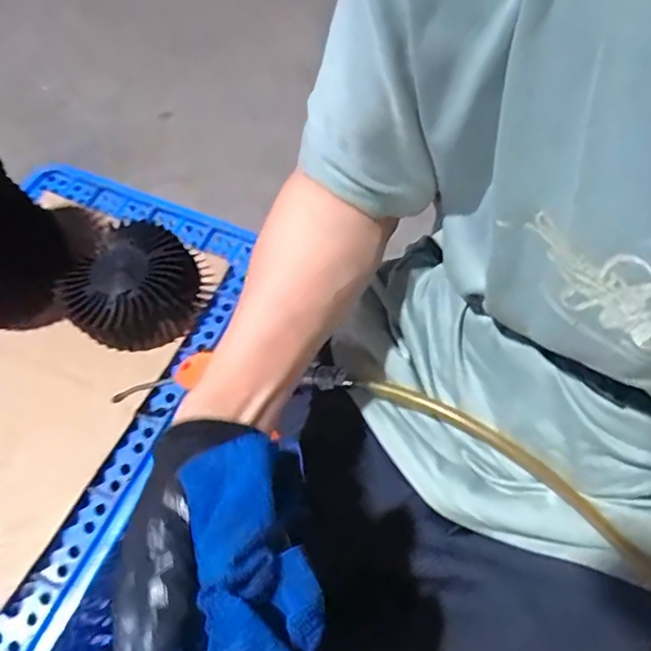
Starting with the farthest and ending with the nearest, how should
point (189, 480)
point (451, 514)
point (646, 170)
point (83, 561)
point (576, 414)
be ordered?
point (83, 561)
point (451, 514)
point (576, 414)
point (189, 480)
point (646, 170)

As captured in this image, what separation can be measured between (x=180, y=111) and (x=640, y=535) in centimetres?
117.5

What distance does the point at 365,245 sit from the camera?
393 mm

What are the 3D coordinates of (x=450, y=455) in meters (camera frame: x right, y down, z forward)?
(0.099, 0.103, 0.438)

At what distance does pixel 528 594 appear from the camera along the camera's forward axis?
388mm

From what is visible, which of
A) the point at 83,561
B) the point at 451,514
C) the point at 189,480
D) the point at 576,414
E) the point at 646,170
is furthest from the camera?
the point at 83,561

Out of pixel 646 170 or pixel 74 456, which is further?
pixel 74 456

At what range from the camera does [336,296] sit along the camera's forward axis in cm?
38.2

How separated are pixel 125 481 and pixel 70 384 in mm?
137

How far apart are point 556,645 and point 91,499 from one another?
0.459 metres

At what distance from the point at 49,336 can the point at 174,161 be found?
59.7 centimetres

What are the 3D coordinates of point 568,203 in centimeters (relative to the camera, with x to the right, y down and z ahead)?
(11.4, -5.7, 25.9)

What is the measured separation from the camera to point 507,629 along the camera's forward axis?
374 millimetres

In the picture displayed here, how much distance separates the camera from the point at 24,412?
61.8 cm

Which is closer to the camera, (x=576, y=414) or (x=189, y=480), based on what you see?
(x=189, y=480)

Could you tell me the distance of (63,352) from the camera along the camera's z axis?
0.665m

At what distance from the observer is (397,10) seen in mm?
256

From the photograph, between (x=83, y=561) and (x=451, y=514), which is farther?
(x=83, y=561)

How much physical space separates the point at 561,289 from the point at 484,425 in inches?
5.94

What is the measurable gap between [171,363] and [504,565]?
1.407 feet

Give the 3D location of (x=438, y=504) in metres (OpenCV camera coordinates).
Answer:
(0.084, 0.133, 0.410)

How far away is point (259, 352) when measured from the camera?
0.351 m

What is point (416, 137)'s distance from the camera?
31.8 centimetres
